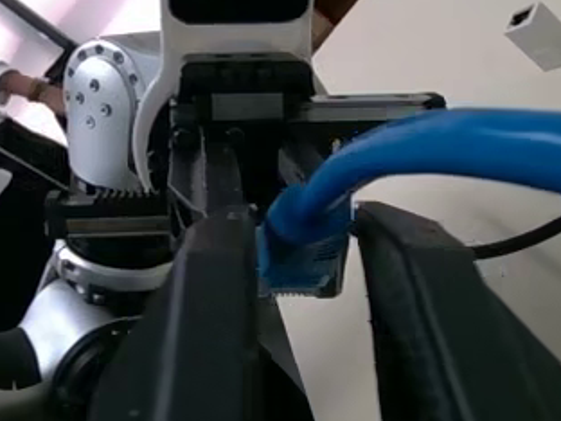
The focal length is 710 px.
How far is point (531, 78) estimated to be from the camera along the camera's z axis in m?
0.401

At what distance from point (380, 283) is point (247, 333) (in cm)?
2.0

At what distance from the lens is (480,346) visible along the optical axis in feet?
0.225

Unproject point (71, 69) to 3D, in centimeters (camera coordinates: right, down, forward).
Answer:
(-9.0, -6.1, 29.6)

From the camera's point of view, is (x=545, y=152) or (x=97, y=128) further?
(x=97, y=128)

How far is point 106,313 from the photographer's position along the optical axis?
1.125ft

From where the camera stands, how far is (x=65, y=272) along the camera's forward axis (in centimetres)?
34.8

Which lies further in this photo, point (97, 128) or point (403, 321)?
point (97, 128)

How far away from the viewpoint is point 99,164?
293 mm

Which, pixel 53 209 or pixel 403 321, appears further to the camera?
pixel 53 209

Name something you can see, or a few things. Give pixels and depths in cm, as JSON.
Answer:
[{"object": "white coupler", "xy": [543, 35], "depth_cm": 37.5}]

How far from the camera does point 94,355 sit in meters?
0.332

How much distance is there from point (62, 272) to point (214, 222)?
0.285 metres

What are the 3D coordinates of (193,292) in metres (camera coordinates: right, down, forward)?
(-0.009, 0.008, 0.073)

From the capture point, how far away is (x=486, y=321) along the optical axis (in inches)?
2.80

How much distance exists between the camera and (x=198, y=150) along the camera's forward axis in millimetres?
178

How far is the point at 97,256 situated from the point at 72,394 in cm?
6.6
